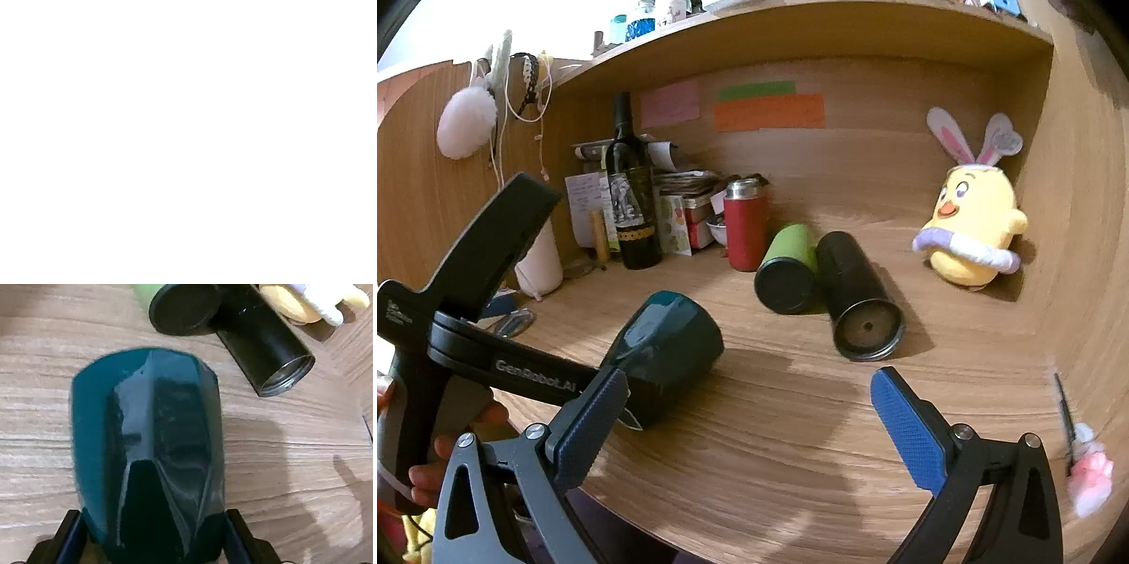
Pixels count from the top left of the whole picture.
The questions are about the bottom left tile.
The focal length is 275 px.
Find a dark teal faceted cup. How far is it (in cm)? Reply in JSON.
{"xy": [150, 461], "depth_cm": 9.2}
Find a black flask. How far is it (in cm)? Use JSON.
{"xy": [248, 318], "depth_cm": 21.1}
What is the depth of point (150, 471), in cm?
9.2
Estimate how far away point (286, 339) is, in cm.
20.0
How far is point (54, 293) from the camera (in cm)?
21.2
